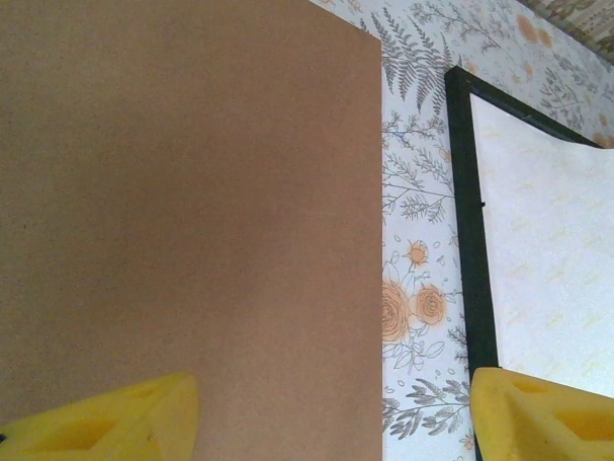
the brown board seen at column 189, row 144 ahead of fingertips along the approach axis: 15.0cm.
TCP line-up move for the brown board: 7.9cm to the left; 2.6cm up.
